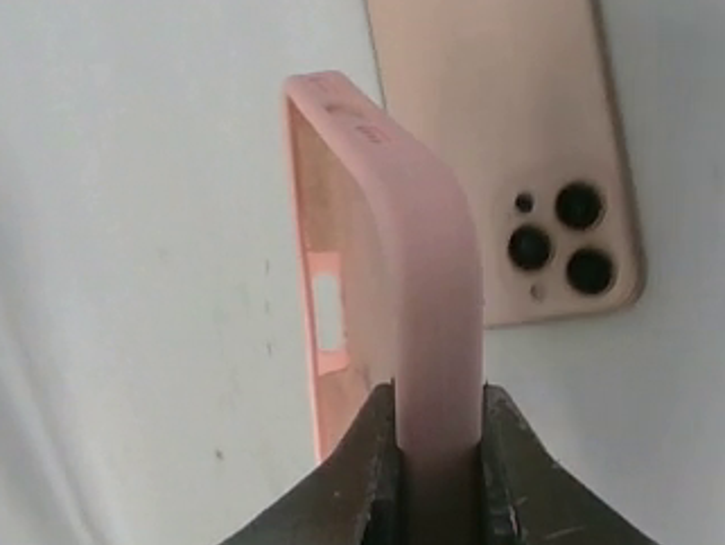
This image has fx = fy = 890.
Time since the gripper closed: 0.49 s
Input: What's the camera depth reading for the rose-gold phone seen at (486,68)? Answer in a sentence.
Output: The depth of the rose-gold phone seen at (486,68) is 265 mm.
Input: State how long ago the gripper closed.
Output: 0.49 s
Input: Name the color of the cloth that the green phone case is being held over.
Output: The case is pink, not green; the surface is whitish
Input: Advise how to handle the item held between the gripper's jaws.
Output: Grip it gently by its edge so that it doesn't bend or slip.
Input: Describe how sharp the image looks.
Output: Soft and slightly blurry
